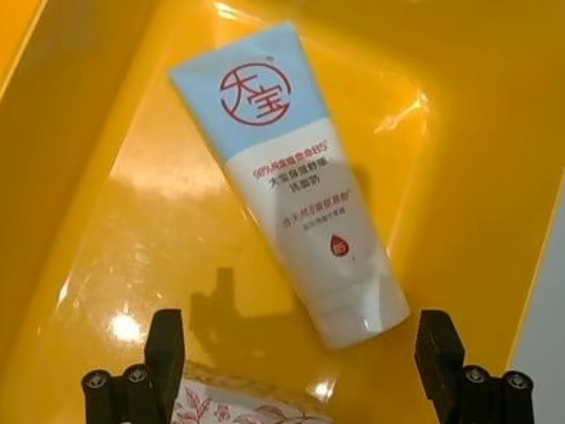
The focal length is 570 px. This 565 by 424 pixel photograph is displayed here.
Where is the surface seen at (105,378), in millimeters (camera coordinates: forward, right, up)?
(146, -46, -44)

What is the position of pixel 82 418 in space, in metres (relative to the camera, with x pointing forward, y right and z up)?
(0.300, -0.108, -0.112)

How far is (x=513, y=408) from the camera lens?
140mm

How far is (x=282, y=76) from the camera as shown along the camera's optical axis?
30.5cm

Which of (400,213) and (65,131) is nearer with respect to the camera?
(65,131)

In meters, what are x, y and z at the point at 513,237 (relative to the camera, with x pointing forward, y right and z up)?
(0.236, 0.096, -0.011)

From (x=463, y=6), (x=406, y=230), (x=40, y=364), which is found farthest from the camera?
(x=406, y=230)

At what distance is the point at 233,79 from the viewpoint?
30.3cm

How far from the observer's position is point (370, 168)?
0.332 meters

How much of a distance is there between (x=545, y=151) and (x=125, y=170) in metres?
0.208

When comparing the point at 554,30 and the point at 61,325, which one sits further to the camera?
the point at 61,325

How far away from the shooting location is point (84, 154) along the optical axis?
29.7 cm

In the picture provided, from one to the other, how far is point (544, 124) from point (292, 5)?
15.0cm

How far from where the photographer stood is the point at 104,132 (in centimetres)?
30.4

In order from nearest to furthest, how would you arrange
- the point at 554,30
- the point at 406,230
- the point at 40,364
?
the point at 554,30 < the point at 40,364 < the point at 406,230

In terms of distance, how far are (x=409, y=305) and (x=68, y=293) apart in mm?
182

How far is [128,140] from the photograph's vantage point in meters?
0.310

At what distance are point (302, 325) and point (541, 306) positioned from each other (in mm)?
148

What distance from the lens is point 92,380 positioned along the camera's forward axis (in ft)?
0.481

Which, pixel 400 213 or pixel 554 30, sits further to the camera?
pixel 400 213

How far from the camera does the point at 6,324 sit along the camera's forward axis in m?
0.266

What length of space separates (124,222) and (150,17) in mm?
114

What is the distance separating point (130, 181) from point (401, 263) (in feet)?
0.519
